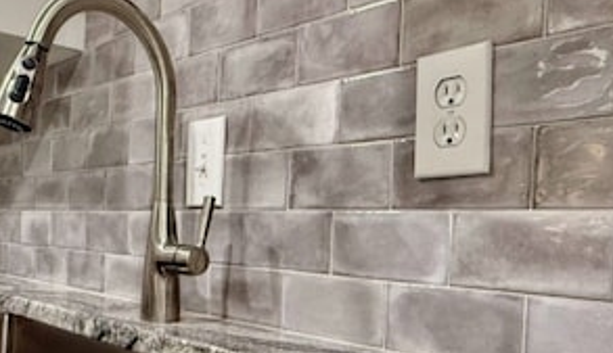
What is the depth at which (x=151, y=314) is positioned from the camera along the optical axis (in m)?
0.80

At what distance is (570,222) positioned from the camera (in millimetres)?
578

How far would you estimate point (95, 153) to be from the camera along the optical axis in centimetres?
115

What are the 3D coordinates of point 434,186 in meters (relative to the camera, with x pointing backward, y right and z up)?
(-0.67, 0.12, -0.01)

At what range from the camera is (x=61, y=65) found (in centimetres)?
127

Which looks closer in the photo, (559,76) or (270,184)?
(559,76)

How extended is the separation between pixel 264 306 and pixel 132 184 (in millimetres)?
362

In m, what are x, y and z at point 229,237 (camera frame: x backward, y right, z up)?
(-0.88, -0.11, -0.08)

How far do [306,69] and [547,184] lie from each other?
0.32 metres

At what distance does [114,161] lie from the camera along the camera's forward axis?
1101 mm

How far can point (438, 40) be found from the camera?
68 cm

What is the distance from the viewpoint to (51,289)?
1123 mm

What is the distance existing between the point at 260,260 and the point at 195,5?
0.40 metres

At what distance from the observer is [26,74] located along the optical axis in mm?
708

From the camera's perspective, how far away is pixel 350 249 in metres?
0.73

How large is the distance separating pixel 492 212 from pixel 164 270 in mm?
393

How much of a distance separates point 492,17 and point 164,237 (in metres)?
0.44

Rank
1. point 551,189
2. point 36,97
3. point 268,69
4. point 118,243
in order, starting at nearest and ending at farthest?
point 551,189
point 36,97
point 268,69
point 118,243

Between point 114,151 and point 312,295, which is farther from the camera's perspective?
point 114,151

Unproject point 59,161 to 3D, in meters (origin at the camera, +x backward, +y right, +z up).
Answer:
(-1.24, -0.48, 0.03)

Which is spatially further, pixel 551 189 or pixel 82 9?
pixel 82 9

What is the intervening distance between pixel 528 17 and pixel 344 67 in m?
0.21

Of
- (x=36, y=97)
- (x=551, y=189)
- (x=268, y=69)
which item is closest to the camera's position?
(x=551, y=189)
